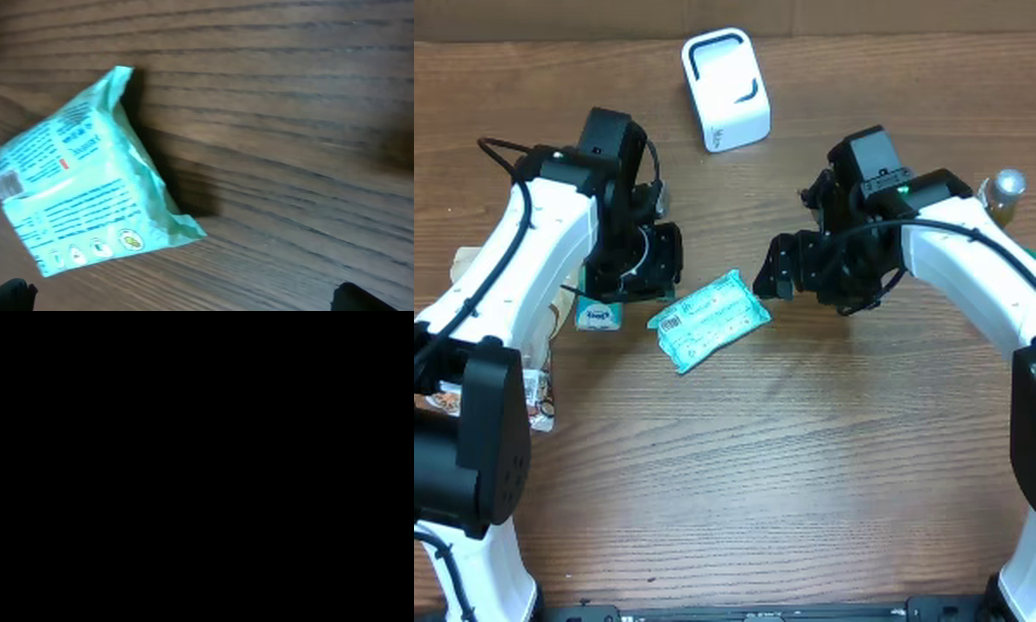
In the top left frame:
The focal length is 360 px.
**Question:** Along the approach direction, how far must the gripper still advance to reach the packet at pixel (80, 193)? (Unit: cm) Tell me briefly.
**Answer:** Still 6.7 centimetres.

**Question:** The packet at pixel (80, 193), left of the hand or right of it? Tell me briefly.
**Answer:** From what I can see, left.

